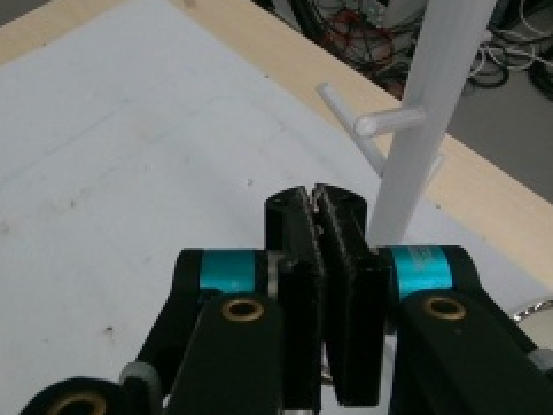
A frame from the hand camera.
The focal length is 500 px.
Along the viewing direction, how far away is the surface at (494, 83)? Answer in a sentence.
Its depth is about 1386 millimetres.

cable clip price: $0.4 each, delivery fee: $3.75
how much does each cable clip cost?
each cable clip costs $0.4.

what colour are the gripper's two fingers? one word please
black

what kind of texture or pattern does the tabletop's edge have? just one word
wood

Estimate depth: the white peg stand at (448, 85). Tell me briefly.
About 175 millimetres.

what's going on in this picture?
a robot gripper is held over a pale tabletop near an upright stand with pegs, with a tangle of cables in the background.

